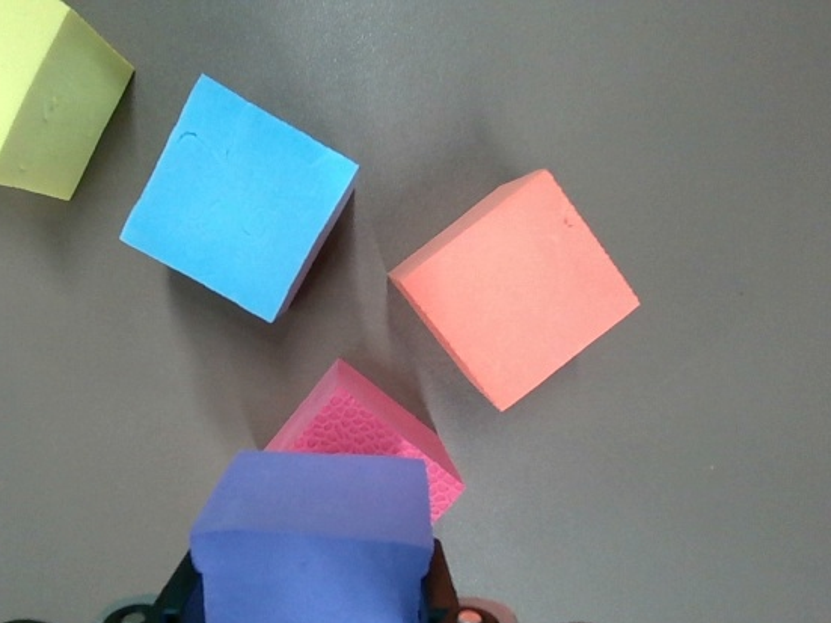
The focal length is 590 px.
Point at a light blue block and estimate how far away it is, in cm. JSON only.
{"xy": [239, 195], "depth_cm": 19.5}
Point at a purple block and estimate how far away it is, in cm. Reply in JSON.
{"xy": [311, 583], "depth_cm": 13.4}
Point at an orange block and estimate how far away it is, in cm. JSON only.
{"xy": [515, 287], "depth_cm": 20.1}
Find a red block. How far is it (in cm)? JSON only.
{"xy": [365, 439], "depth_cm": 20.8}
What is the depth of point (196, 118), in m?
0.19
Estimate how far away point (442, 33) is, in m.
0.24
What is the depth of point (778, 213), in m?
0.26
